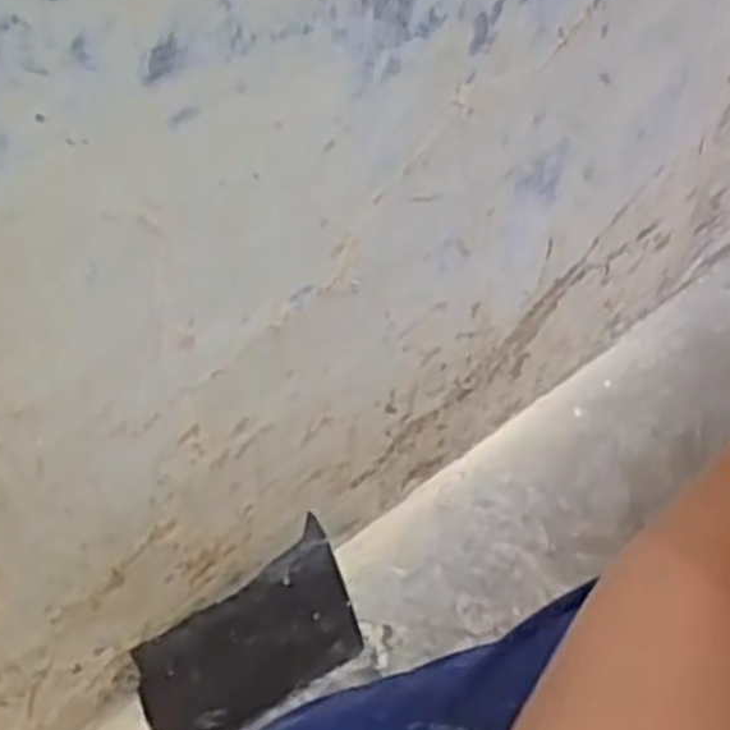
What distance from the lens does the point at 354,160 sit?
1.966 ft

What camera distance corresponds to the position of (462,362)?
0.891 m

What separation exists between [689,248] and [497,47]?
584mm

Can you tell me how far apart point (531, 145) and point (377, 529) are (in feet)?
1.359

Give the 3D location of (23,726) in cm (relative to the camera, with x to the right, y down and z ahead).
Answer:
(-24.8, 26.3, 75.0)

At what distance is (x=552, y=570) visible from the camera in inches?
38.35

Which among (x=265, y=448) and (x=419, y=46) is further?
(x=265, y=448)

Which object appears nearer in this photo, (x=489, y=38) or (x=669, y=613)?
(x=669, y=613)

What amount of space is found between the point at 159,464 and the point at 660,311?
0.698m

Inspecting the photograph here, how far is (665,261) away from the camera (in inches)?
43.45

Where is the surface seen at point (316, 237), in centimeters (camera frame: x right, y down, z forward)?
(-2.9, -7.7, 61.6)

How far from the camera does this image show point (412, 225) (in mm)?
685

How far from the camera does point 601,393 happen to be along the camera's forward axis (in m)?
1.097

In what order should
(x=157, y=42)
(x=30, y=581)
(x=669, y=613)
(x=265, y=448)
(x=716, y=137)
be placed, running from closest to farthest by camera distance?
(x=669, y=613) → (x=157, y=42) → (x=30, y=581) → (x=265, y=448) → (x=716, y=137)

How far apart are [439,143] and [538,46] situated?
0.095 metres

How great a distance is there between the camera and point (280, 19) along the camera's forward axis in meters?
0.482

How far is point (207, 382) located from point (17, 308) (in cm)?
17.0

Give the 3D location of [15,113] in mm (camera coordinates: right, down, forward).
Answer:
(-142, -102, 415)

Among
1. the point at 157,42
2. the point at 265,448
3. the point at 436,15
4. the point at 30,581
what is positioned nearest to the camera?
the point at 157,42

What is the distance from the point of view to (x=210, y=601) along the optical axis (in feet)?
2.713

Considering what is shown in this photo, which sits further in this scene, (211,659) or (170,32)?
(211,659)

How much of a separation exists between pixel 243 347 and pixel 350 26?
0.701 feet

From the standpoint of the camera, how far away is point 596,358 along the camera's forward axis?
1123mm
